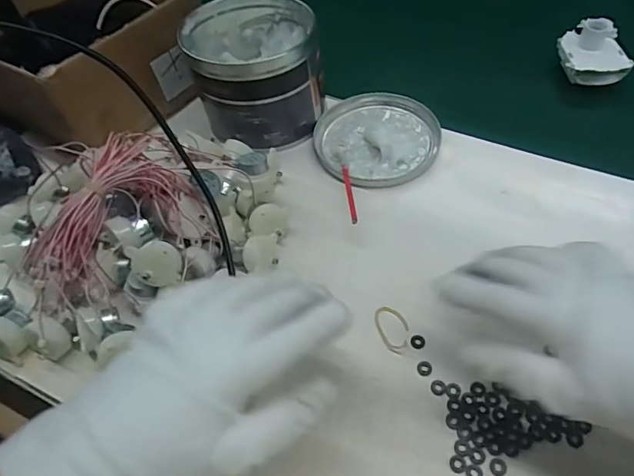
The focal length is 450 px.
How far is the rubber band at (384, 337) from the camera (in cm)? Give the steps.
Endpoints: (379, 307), (402, 354)
Real size ≈ 4.0 cm
Size in pixels = √((402 − 379)² + (354 − 307)²) = 52 px
Distance from the camera = focal length × real size / size in pixels = 450 × 4.0 / 52 = 34.6 cm
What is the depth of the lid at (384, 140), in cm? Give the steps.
Endpoints: (312, 138), (441, 138)
Real size ≈ 13.8 cm
Size in pixels = 441 − 312 = 129 px
Distance from the camera = focal length × real size / size in pixels = 450 × 13.8 / 129 = 48.1 cm
